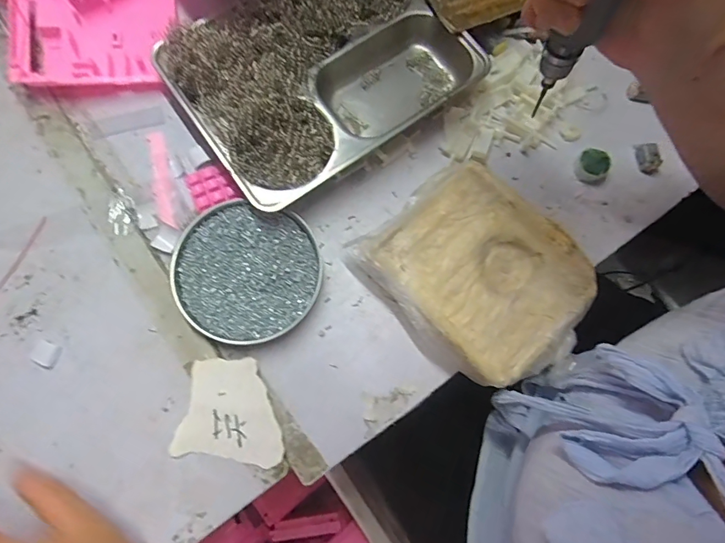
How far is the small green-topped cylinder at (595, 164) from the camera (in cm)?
45.5
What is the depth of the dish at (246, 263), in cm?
40.9
